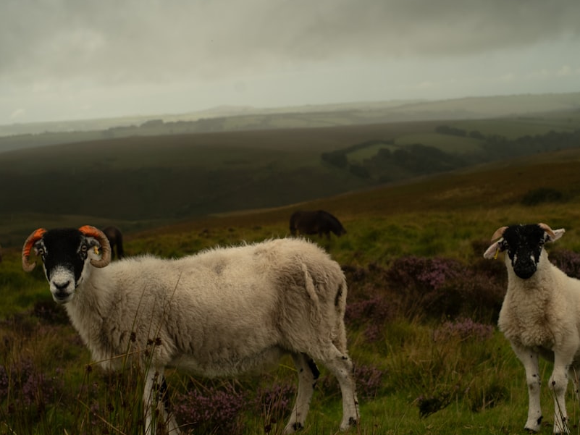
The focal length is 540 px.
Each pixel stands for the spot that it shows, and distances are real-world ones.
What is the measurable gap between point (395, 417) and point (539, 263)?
2279 mm

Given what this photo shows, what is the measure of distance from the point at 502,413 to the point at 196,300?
11.4 ft

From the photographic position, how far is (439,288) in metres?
10.1

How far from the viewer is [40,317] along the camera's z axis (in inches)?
439

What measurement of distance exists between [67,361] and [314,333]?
442 cm

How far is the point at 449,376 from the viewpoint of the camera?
259 inches

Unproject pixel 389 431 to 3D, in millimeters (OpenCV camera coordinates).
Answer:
(807, 1738, 4363)

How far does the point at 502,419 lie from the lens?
214 inches

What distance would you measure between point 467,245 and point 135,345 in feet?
37.8

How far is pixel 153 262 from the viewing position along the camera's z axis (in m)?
6.51

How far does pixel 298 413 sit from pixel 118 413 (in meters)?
3.12

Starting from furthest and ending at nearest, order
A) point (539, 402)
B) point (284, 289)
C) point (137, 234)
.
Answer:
point (137, 234), point (284, 289), point (539, 402)

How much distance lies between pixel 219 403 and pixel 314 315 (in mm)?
1427

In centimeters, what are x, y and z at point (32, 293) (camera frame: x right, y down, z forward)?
(-615, 183, 1329)

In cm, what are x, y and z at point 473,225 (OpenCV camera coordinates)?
(640, 28, 1861)

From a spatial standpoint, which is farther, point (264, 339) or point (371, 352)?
point (371, 352)

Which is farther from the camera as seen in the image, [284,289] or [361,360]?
[361,360]

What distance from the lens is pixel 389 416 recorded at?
581cm

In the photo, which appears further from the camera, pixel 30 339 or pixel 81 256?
pixel 30 339

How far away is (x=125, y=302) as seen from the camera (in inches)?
237

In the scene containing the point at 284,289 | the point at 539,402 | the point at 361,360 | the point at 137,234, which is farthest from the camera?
the point at 137,234

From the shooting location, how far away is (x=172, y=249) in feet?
65.0

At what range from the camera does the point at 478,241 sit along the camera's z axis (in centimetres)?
1445
